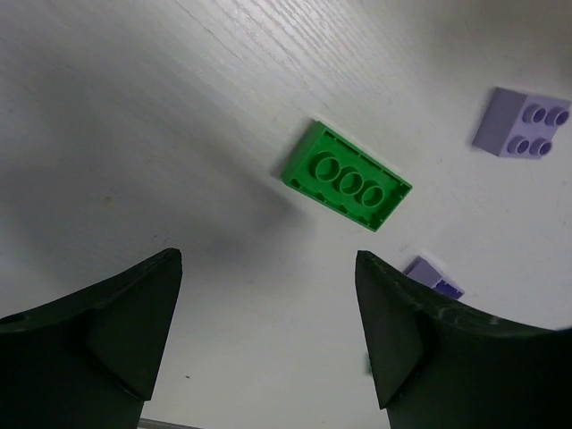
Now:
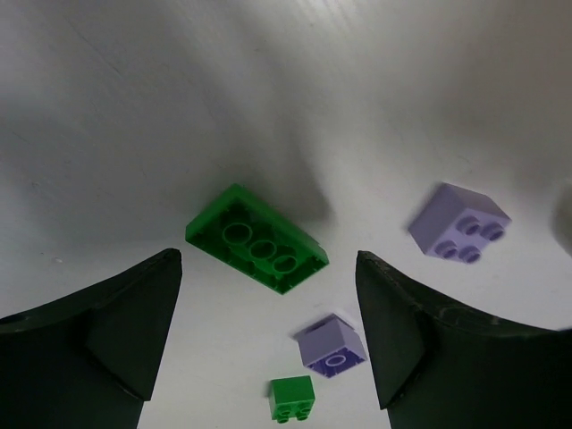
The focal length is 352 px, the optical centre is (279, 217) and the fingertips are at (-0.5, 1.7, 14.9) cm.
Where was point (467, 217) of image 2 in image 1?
[531, 105]
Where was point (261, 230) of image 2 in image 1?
[348, 161]
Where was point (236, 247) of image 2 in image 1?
[328, 185]
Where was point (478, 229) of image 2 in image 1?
[544, 115]
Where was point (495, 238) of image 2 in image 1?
[561, 122]
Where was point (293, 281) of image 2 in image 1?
[382, 214]
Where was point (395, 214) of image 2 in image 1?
[459, 129]
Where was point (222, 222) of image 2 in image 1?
[314, 159]
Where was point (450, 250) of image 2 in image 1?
[521, 144]
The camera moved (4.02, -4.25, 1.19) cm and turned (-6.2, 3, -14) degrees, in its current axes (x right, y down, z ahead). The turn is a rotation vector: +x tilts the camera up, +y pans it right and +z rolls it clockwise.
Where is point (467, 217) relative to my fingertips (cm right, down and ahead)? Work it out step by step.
Match in image 1: (531, 105)
Lens distortion: small
Corrected for the turn = (531, 105) rotated by (6.2, -3, 14) degrees = (535, 130)
Shift in y = 130 - 217 = -87 px
Pixels from centre = 130 - 217 = -87 px
Depth = (focal length × move down - pixels from centre × move ahead) / shift = (352 × (-4.25) - (-87) × 1.19) / (-87) = (-1496 - (-103.53)) / (-87) = -1392.47 / (-87) = 16.0 cm
Right of the camera = (x - centre x) × depth / focal length = (467 - 279) × 16.0 / 352 = 8.5 cm
Down from the camera = (y - centre y) × depth / focal length = (217 - 217) × 16.0 / 352 = 0.0 cm
Offset = (right, down, depth) - fingertips = (8.5, 0.0, 16.0) - (-0.5, 1.7, 14.9) = (9.0, -1.7, 1.1) cm
Would closing now pinch that exact spot? no
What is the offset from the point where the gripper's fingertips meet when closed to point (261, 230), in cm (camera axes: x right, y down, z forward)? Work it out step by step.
Match in image 1: (348, 161)
Lens distortion: small
Corrected for the turn = (348, 161) rotated by (6.2, -3, 14) degrees = (347, 139)
Shift in y = 139 - 230 = -91 px
Pixels from centre = 139 - 217 = -78 px
Depth = (focal length × move down - pixels from centre × move ahead) / shift = (352 × (-4.25) - (-78) × 1.19) / (-91) = (-1496 - (-92.82)) / (-91) = -1403.18 / (-91) = 15.4 cm
Right of the camera = (x - centre x) × depth / focal length = (261 - 279) × 15.4 / 352 = -0.8 cm
Down from the camera = (y - centre y) × depth / focal length = (230 - 217) × 15.4 / 352 = 0.6 cm
Offset = (right, down, depth) - fingertips = (-0.8, 0.6, 15.4) - (-0.5, 1.7, 14.9) = (-0.3, -1.1, 0.5) cm
Would closing now pinch that exact spot? maybe
